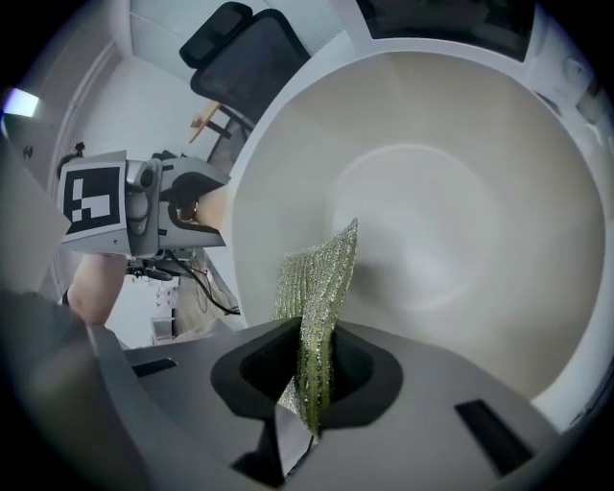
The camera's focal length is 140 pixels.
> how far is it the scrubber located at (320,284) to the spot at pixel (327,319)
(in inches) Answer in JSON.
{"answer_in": 0.9}
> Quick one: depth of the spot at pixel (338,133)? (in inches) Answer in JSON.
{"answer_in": 6.0}
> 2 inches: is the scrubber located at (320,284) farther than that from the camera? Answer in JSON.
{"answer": true}
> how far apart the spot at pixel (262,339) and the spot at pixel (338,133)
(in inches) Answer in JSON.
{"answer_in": 8.5}
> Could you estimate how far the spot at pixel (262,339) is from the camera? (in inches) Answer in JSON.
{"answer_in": 2.7}
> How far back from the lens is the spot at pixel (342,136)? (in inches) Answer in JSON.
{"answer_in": 6.1}
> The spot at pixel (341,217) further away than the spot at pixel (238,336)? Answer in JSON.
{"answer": true}
